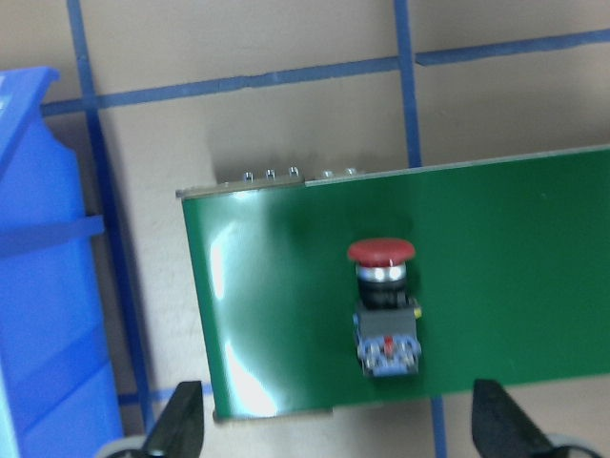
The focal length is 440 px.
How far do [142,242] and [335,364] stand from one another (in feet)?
0.586

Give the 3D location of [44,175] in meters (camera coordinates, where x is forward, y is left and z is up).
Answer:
(0.287, 0.171, 0.036)

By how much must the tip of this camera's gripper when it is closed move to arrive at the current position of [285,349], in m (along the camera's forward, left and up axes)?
(0.128, 0.027, -0.020)

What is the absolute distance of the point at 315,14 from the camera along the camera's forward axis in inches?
12.89

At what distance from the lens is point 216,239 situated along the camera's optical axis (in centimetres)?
27.9

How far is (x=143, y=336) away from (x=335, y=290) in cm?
17.7

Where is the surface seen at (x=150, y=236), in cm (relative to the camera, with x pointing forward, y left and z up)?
(35.0, 12.4, -0.4)

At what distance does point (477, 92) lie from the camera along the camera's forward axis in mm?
334

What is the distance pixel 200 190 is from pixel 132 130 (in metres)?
0.106

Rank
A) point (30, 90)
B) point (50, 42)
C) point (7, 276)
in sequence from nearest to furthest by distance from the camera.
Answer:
point (7, 276)
point (30, 90)
point (50, 42)

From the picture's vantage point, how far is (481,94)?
0.334m

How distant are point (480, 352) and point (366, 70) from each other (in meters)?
0.216

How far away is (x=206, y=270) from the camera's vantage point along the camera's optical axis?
28.2 cm

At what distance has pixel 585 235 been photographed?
10.95 inches

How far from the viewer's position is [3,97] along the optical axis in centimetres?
27.0

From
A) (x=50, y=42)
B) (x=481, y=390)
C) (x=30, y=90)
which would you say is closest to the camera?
(x=481, y=390)

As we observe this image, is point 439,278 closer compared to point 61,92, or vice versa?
point 439,278

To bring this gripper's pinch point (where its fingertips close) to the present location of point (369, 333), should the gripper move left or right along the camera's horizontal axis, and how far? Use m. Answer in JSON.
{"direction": "right", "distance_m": 0.025}

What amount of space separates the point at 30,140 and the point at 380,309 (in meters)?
0.241

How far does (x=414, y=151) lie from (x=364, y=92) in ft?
0.193

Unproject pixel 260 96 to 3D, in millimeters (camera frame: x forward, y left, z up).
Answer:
(335, 35, 101)

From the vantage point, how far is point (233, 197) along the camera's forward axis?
27.5cm

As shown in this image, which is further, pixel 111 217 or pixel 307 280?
pixel 111 217

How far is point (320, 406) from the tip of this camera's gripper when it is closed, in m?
0.144

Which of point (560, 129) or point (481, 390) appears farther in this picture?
point (560, 129)

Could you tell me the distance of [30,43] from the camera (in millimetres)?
330

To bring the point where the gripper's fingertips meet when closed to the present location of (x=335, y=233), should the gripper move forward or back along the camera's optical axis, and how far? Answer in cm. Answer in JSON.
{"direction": "forward", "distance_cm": 11.8}
